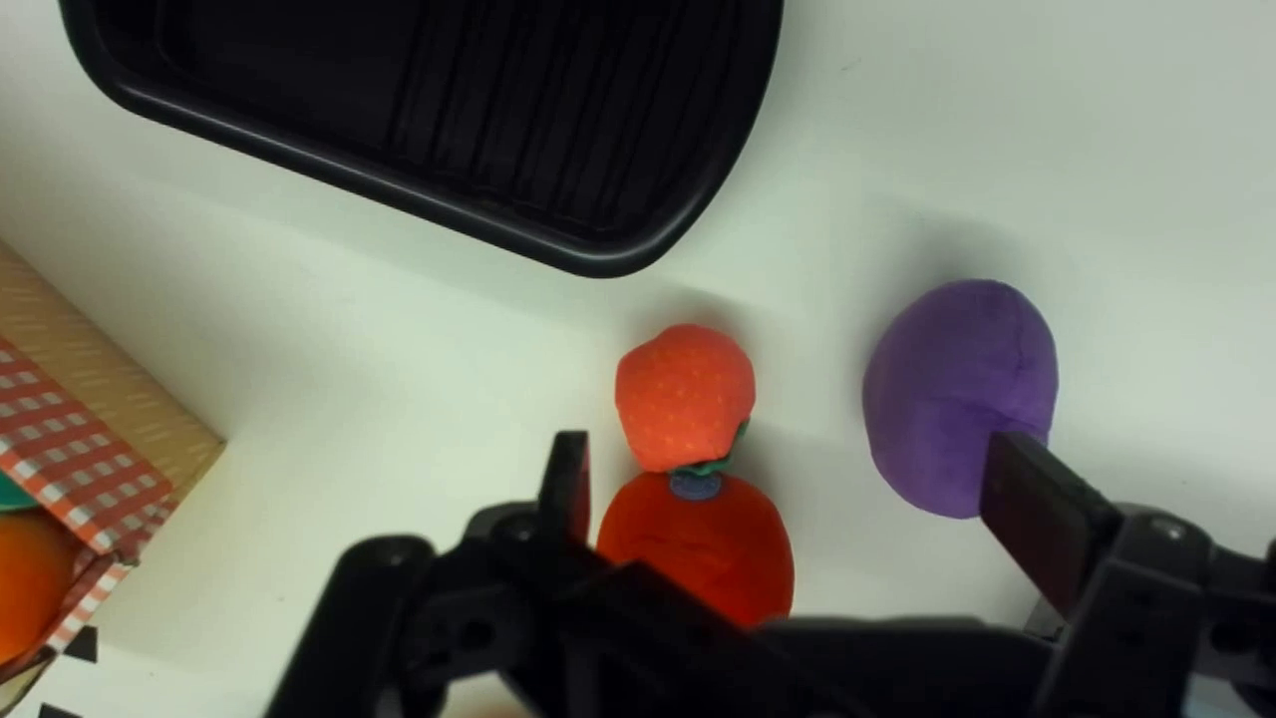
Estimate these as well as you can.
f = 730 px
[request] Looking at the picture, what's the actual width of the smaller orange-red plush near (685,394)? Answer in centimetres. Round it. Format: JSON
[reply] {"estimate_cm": 5}
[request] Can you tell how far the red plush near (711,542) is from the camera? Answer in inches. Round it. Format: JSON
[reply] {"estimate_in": 10}
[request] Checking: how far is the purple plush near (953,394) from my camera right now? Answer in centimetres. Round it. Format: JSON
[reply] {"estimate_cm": 22}
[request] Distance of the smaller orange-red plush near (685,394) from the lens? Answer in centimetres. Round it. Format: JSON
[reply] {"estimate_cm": 27}
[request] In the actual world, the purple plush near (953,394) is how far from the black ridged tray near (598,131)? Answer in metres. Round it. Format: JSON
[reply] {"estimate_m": 0.16}
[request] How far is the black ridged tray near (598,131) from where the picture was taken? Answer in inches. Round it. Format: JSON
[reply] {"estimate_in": 11}
